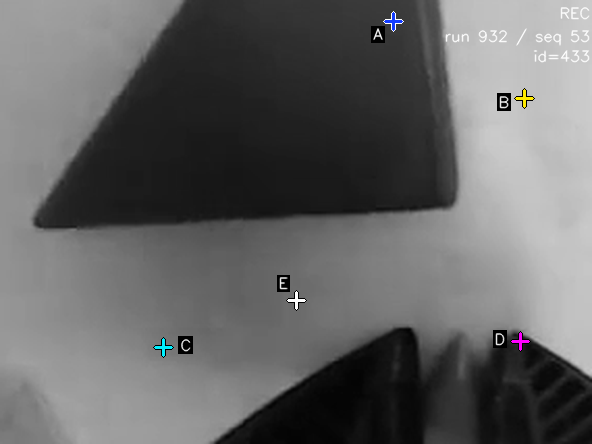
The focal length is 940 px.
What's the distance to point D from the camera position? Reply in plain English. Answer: That's 117 millimetres.
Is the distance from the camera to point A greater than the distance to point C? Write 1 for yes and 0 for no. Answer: 0
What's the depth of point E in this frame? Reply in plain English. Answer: Looks like 124 millimetres.
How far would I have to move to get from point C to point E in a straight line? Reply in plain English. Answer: About 20 millimetres apart.
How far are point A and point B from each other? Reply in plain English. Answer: Around 20 millimetres.
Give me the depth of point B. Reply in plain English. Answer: About 103 millimetres.
